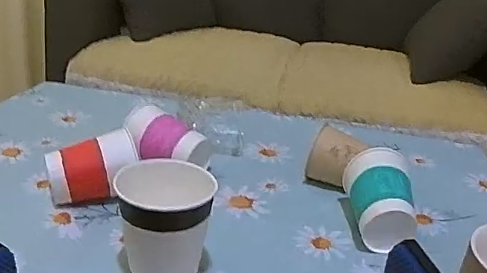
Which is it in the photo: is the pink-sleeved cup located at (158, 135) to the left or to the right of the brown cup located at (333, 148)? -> left
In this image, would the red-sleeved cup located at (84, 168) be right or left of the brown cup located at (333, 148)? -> left
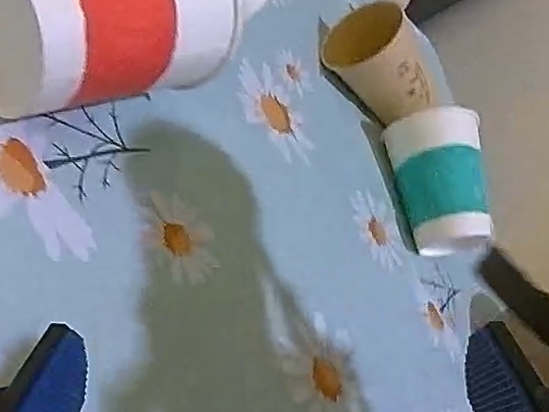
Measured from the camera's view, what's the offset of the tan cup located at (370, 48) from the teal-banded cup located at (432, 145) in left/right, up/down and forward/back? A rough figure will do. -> 2 inches left; 3 inches up; 1 inch forward
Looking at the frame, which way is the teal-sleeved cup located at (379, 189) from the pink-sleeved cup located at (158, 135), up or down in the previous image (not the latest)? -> down
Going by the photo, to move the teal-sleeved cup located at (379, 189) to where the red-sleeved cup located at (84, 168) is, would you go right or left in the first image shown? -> left
